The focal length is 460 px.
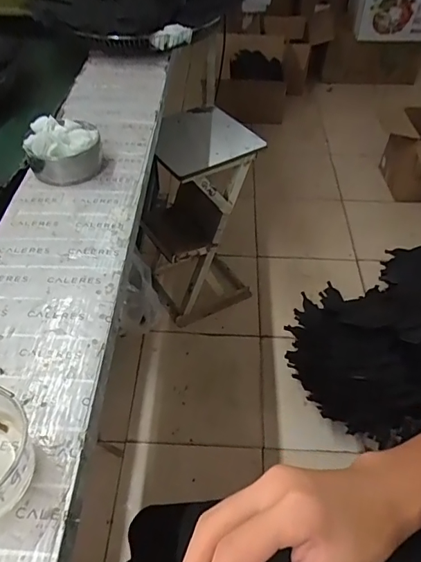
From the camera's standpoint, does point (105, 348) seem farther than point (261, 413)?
No

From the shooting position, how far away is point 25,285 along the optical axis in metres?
0.607

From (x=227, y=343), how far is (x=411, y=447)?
4.131 feet

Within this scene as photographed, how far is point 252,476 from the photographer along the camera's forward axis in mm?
1254

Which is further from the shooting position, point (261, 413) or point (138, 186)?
point (261, 413)

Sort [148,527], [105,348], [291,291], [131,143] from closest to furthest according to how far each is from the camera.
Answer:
[105,348] < [131,143] < [148,527] < [291,291]

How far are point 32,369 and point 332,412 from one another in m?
0.993

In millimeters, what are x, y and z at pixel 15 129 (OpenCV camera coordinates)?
(-398, -309, 944)

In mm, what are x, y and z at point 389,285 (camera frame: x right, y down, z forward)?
(653, 17, 1686)

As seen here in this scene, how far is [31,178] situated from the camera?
0.778 meters

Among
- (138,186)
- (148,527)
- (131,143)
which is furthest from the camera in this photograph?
(148,527)

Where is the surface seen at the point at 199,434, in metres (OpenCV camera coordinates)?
(-0.032, 0.458, 1.363)

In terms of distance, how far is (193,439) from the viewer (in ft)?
4.444

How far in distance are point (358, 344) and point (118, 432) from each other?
2.497 feet

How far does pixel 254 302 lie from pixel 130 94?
0.927 m

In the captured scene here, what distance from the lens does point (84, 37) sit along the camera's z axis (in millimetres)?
1100

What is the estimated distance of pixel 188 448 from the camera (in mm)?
1335

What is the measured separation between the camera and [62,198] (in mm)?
736

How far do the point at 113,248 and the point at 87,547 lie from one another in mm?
873

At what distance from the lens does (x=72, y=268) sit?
0.627 metres

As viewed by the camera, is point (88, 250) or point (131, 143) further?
point (131, 143)

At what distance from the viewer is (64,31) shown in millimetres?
1120

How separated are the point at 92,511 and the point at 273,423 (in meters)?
0.555
